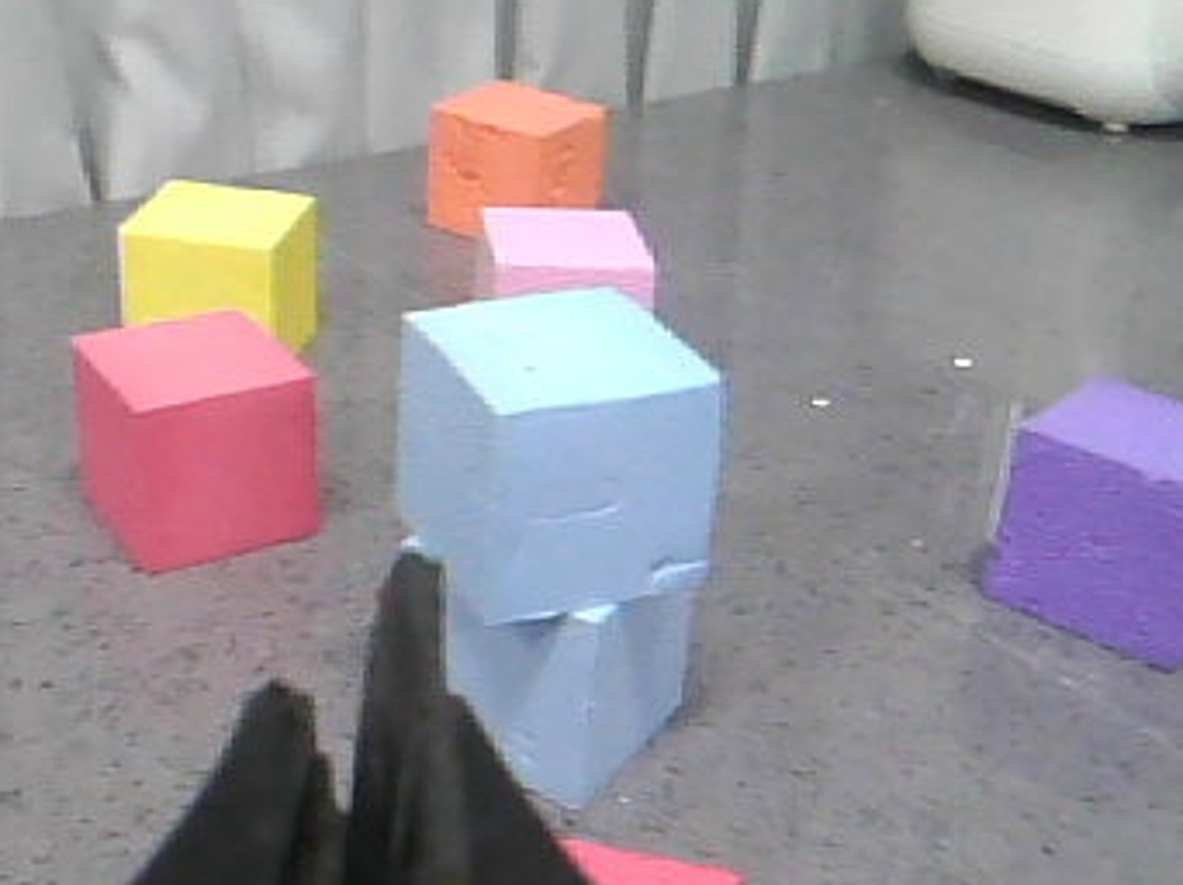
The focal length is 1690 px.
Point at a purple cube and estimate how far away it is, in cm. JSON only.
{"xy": [1139, 496], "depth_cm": 49.7}
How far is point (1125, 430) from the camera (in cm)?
51.7
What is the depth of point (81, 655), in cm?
50.0
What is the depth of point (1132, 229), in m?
0.847
